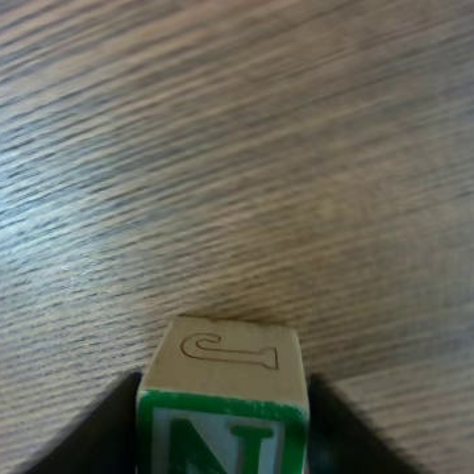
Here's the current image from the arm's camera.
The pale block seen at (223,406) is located 23 millimeters from the end effector's fingertips.
